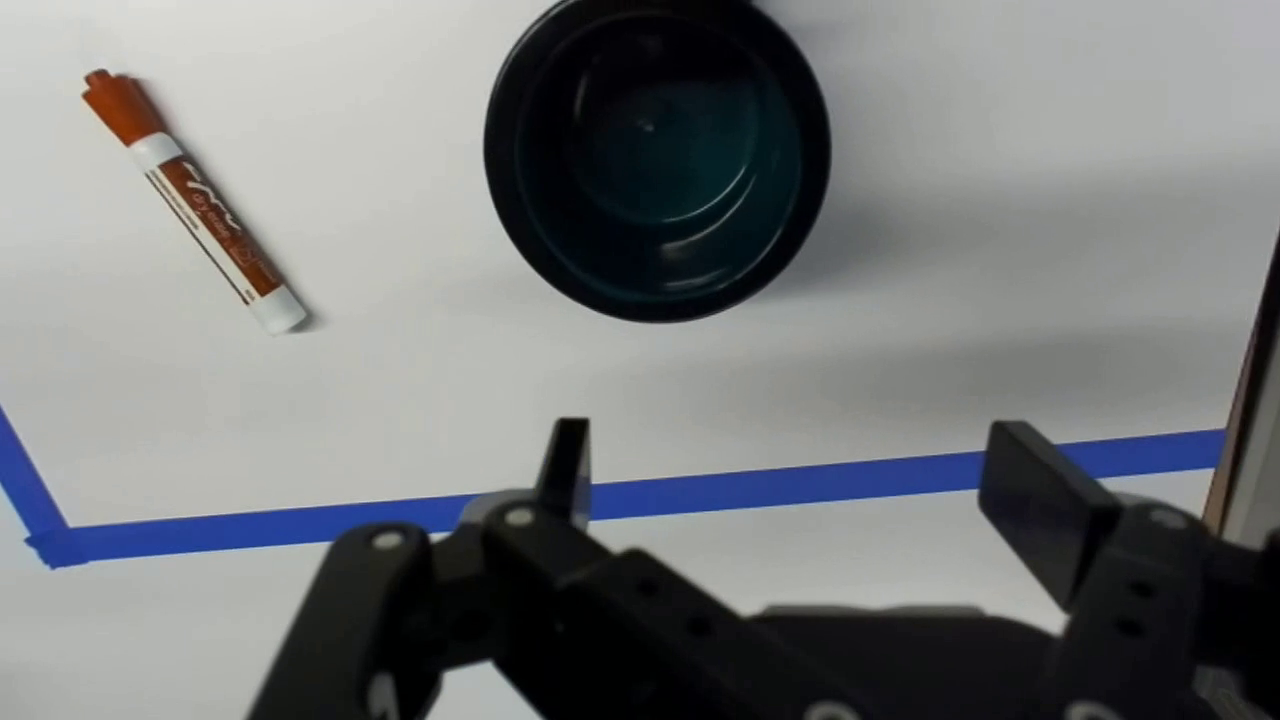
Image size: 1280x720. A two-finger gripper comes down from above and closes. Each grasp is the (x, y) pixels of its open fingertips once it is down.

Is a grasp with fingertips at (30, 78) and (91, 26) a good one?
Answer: No

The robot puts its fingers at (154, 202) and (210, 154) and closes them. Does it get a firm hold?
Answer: Yes

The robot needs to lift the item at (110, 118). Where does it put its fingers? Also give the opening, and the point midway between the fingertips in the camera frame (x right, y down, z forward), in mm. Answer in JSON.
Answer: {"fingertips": [[169, 225], [243, 189]], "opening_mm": 39, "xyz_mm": [-186, -66, 312]}

